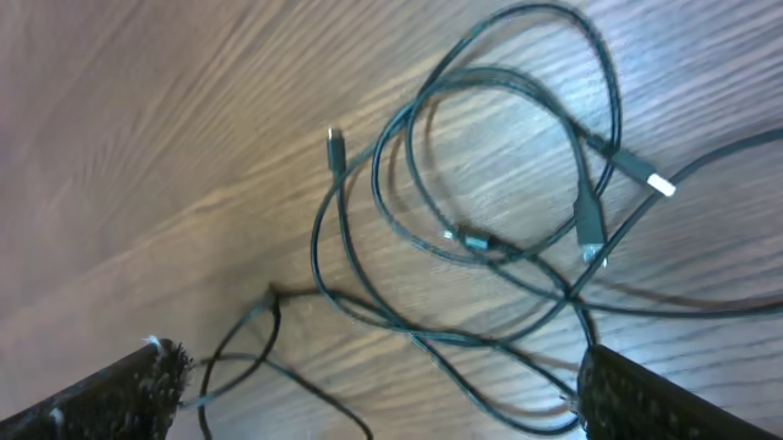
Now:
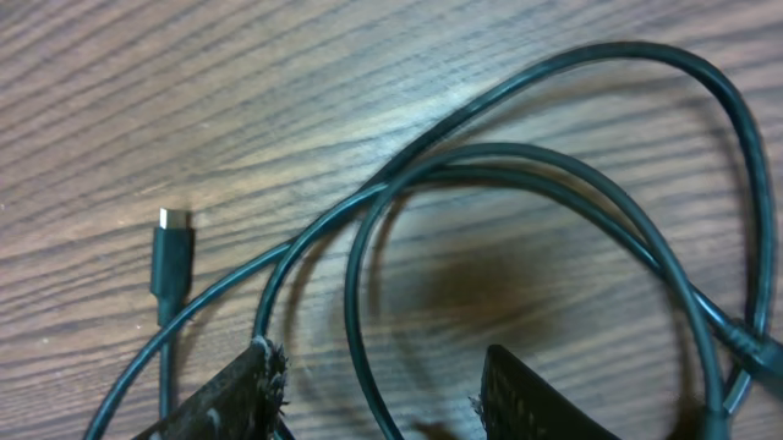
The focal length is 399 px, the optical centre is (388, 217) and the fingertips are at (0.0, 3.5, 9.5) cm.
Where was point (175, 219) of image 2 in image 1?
[334, 134]
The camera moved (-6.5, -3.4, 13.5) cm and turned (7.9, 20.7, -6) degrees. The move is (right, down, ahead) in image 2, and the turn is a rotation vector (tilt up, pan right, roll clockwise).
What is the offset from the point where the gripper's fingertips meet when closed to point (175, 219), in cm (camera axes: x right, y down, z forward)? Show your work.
In image 1: (334, 134)
Lens distortion: small
With the camera's turn undone = (334, 134) rotated by (-7.9, -20.7, 6) degrees = (183, 170)
Disparity in y = 170 - 219 = -49 px
Pixels from centre = 170 - 217 = -47 px
Depth = (focal length · move down - pixels from centre · move ahead) / disparity = (399 · (-3.4) - (-47) · 13.5) / (-49) = (-1356.6 - (-634.5)) / (-49) = -722.1 / (-49) = 14.7 cm
Right of the camera = (x - centre x) · depth / focal length = (175 - 388) · 14.7 / 399 = -7.8 cm
Down from the camera = (y - centre y) · depth / focal length = (219 - 217) · 14.7 / 399 = 0.1 cm
Offset = (right, down, depth) - fingertips = (-7.8, 0.1, 14.7) - (0.0, 3.5, 9.5) = (-7.8, -3.4, 5.2) cm
Between the fingers? no
